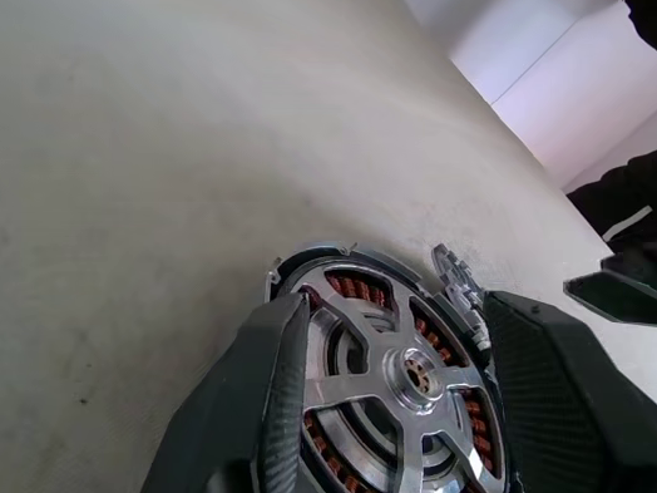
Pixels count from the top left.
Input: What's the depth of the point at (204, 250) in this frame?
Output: 162 millimetres
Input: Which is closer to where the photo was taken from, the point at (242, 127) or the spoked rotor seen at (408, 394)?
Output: The spoked rotor seen at (408, 394)
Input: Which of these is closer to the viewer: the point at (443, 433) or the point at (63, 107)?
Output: The point at (443, 433)
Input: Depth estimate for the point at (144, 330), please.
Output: 128 millimetres
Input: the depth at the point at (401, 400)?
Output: 138 millimetres
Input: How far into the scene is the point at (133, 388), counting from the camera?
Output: 116 millimetres
